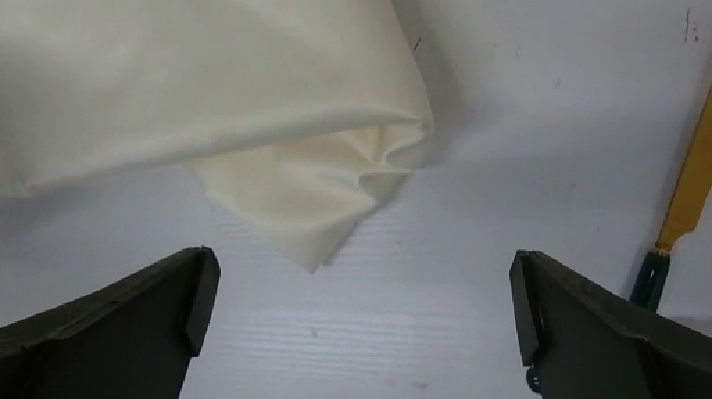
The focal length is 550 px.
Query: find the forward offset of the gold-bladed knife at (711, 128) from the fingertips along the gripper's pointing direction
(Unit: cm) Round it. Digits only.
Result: 9
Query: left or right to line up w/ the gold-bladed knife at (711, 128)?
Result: right
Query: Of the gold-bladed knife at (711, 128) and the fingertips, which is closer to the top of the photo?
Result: the gold-bladed knife at (711, 128)
